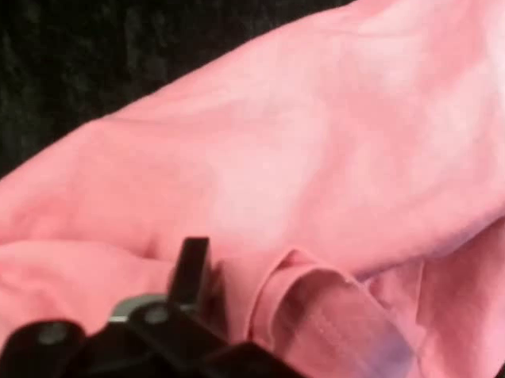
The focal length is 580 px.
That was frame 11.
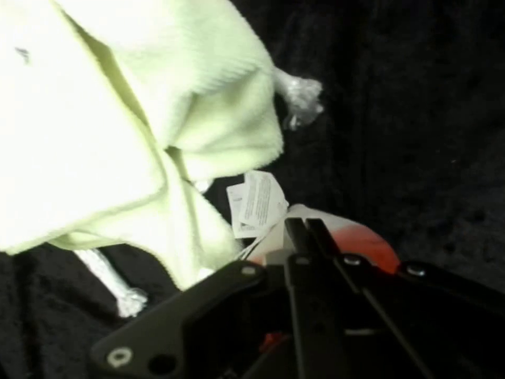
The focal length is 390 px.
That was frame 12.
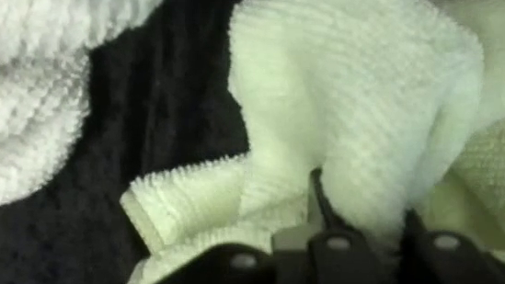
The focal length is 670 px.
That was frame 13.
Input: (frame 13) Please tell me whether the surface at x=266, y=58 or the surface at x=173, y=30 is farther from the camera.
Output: surface at x=173, y=30
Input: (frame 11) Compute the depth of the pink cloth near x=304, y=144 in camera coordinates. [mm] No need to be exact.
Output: 195
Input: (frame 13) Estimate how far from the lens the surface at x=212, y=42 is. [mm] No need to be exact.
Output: 199
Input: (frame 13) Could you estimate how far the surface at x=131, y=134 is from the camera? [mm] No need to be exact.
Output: 215
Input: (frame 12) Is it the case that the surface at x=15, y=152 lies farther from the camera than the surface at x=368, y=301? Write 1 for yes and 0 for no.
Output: 1
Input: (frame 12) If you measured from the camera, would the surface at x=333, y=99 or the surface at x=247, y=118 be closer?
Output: surface at x=247, y=118
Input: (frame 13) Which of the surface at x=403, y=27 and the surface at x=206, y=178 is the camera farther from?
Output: surface at x=206, y=178
